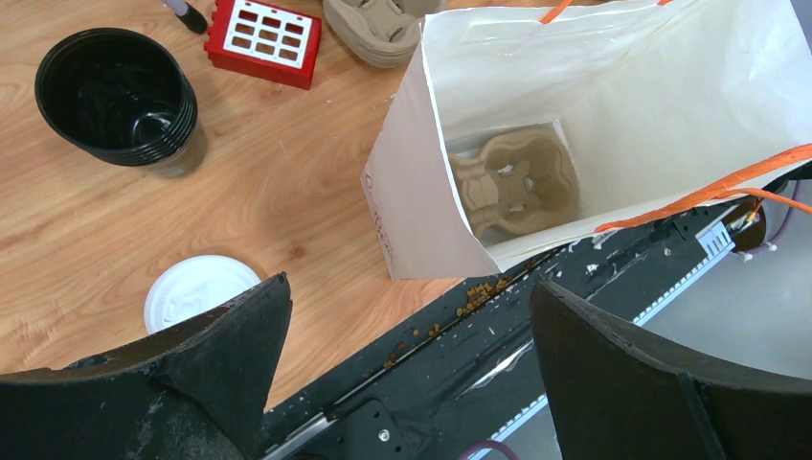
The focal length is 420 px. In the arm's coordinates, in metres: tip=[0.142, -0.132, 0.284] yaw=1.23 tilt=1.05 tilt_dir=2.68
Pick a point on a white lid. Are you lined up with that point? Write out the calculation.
White lid: pixel (204, 280)
Where the gripper would land if lowered straight down: (352, 289)
Offset right in the image ≈ -0.132 m
Offset up in the image ≈ 0.005 m
Image right, in the arm's axes = (cos(yaw), sin(yaw)) = (cos(1.23), sin(1.23)) = (0.334, 0.942)
Image up, in the arm's axes = (-sin(yaw), cos(yaw)) = (-0.942, 0.334)
Move = offset right × image right + offset up × image up = -0.132 × (0.334, 0.942) + 0.005 × (-0.942, 0.334) = (-0.049, -0.123) m
Target = tip + move = (0.142, -0.132) + (-0.049, -0.123) = (0.093, -0.255) m
Distance to move = √((-0.049)² + (-0.123)²) = 0.132 m
Lined up (within 0.02 m)? 0.132 ≥ 0.02, so no
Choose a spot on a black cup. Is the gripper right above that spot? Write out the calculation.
Black cup: pixel (117, 101)
Where the gripper would land if lowered straight down: (352, 289)
Offset right in the image ≈ -0.200 m
Offset up in the image ≈ 0.146 m
Image right, in the arm's axes = (cos(yaw), sin(yaw)) = (cos(1.23), sin(1.23)) = (0.334, 0.942)
Image up, in the arm's axes = (-sin(yaw), cos(yaw)) = (-0.942, 0.334)
Move = offset right × image right + offset up × image up = -0.200 × (0.334, 0.942) + 0.146 × (-0.942, 0.334) = (-0.204, -0.140) m
Target = tip + move = (0.142, -0.132) + (-0.204, -0.140) = (-0.062, -0.272) m
Distance to move = √((-0.204)² + (-0.140)²) = 0.247 m
Lined up (within 0.02 m)? 0.247 ≥ 0.02, so no
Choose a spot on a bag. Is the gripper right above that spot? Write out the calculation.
Bag: pixel (666, 83)
Where the gripper would land if lowered straight down: (352, 289)
Offset right in the image ≈ 0.205 m
Offset up in the image ≈ 0.148 m
Image right, in the arm's axes = (cos(yaw), sin(yaw)) = (cos(1.23), sin(1.23)) = (0.334, 0.942)
Image up, in the arm's axes = (-sin(yaw), cos(yaw)) = (-0.942, 0.334)
Move = offset right × image right + offset up × image up = 0.205 × (0.334, 0.942) + 0.148 × (-0.942, 0.334) = (-0.071, 0.243) m
Target = tip + move = (0.142, -0.132) + (-0.071, 0.243) = (0.071, 0.111) m
Distance to move = √((-0.071)² + 0.243²) = 0.253 m
Lined up (within 0.02 m)? 0.253 ≥ 0.02, so no
